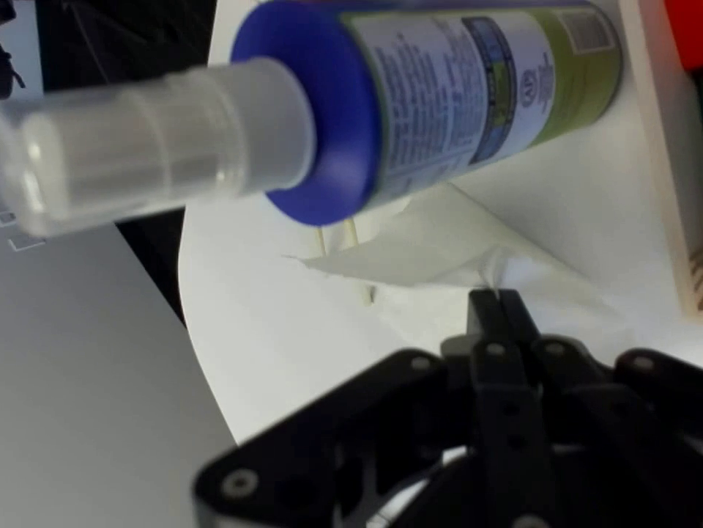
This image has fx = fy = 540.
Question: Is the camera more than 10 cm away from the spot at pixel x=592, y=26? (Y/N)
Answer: Y

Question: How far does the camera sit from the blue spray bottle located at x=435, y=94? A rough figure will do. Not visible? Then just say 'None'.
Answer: approximately 12 cm

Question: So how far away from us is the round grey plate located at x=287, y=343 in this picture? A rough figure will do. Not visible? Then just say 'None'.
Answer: None

